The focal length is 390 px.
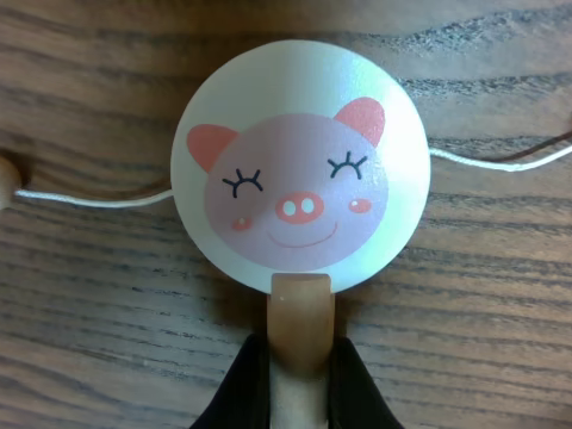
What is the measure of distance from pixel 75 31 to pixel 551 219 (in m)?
0.110

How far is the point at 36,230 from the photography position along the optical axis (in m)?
0.090

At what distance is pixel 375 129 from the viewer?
72 mm

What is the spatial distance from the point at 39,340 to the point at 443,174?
10.6cm

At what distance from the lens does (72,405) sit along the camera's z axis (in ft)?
0.347

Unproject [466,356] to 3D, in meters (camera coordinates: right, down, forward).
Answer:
(0.047, 0.037, 0.099)

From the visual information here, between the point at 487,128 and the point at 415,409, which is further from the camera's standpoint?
the point at 415,409

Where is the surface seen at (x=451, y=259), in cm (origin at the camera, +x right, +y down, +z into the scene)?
(3.9, 1.1, 9.0)

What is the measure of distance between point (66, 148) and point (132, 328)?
0.045 meters

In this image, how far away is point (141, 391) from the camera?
0.340 ft

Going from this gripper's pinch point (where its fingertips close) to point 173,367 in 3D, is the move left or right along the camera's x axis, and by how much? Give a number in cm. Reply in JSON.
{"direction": "left", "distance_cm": 3.3}

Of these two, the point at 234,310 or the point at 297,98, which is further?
the point at 234,310

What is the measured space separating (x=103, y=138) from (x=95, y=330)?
1.89 inches

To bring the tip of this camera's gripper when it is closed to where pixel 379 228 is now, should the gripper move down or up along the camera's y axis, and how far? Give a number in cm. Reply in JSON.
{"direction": "up", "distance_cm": 3.1}

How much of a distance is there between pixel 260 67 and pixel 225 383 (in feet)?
0.187

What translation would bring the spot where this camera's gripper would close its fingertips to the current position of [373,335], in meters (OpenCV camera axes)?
(0.018, -0.003, 0.002)

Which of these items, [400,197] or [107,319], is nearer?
[400,197]

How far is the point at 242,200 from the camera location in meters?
0.076

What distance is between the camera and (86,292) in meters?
0.095

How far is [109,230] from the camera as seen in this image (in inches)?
3.53

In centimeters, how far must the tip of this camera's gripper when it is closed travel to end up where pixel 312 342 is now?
1.4

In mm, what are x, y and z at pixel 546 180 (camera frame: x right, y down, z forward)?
(59, -8, 84)

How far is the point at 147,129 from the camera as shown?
83 millimetres

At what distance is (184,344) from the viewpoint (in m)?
0.099

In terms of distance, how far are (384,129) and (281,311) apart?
4.2 cm
